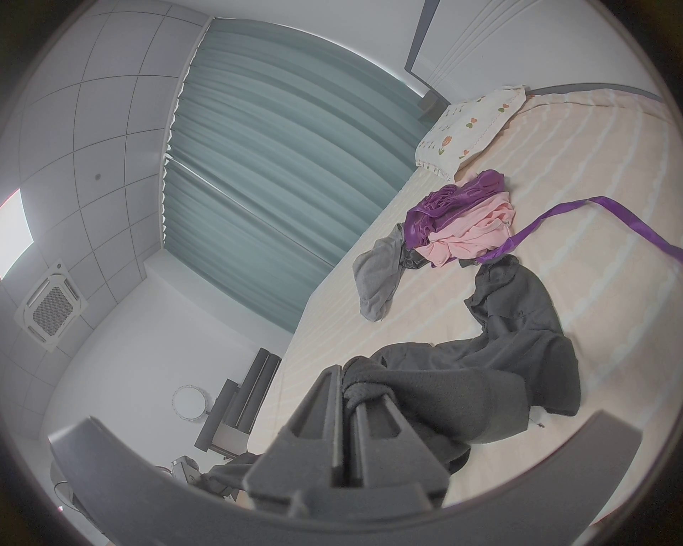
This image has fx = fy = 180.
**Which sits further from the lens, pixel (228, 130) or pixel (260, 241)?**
Pixel (260, 241).

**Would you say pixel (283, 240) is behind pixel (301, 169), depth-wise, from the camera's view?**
Yes.

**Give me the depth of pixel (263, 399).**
2.09 meters.

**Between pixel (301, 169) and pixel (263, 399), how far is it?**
2.77 meters.

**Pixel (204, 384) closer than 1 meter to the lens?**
No.

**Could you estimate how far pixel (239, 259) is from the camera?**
2.18 meters.

